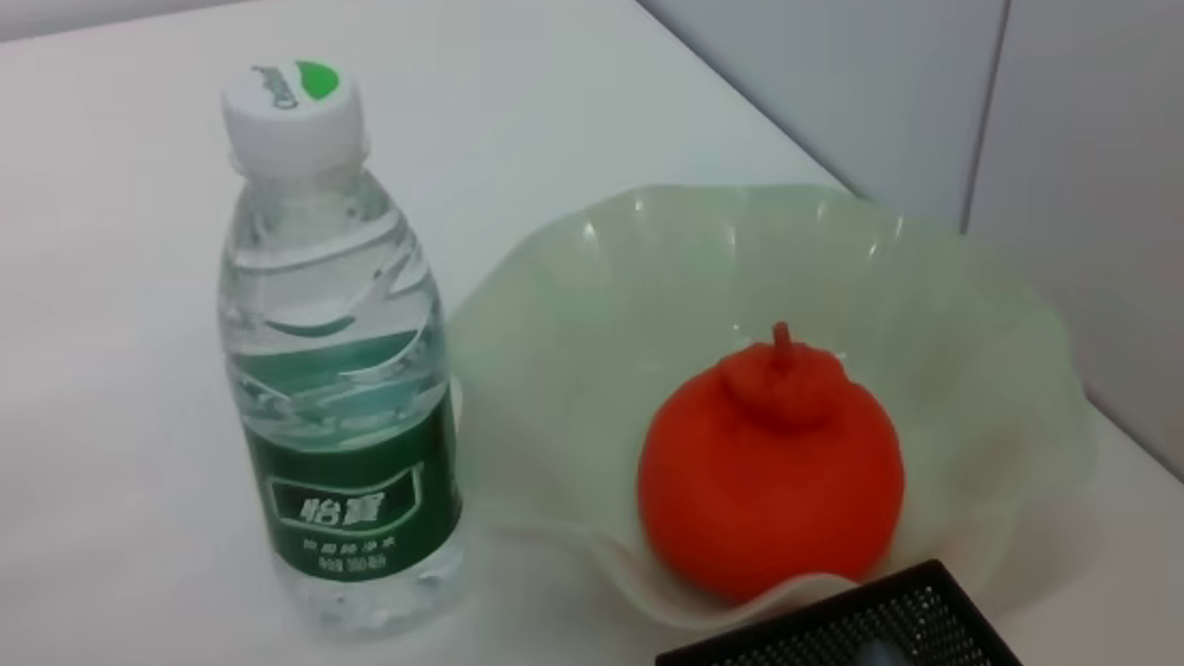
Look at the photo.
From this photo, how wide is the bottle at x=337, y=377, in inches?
2.3
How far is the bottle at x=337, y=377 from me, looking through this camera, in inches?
13.6
